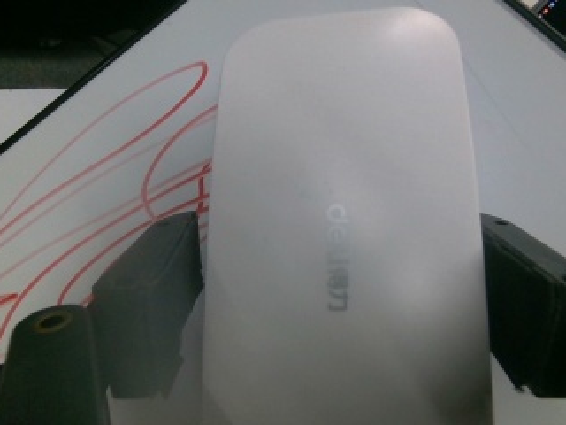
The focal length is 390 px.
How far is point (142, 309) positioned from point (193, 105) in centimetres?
8.4

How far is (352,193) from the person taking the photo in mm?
83

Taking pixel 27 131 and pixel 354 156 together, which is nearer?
pixel 354 156

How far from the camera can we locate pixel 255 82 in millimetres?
92

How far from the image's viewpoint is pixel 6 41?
1.278 metres

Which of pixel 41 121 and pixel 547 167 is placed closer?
pixel 547 167

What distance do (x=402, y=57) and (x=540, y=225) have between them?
0.214ft

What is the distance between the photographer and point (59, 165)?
0.137m

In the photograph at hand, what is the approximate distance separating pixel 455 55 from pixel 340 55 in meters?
0.027

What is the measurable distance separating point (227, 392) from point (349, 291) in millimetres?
34

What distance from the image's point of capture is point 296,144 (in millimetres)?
87

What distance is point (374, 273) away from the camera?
0.262 feet

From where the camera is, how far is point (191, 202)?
12.5 cm

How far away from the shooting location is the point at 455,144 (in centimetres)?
8.4

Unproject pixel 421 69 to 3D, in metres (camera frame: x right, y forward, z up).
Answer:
(0.032, 0.088, 0.033)

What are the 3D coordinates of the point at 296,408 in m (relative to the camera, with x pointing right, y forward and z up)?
(0.003, 0.079, -0.040)

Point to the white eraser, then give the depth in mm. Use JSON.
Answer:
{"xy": [344, 220], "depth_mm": 82}
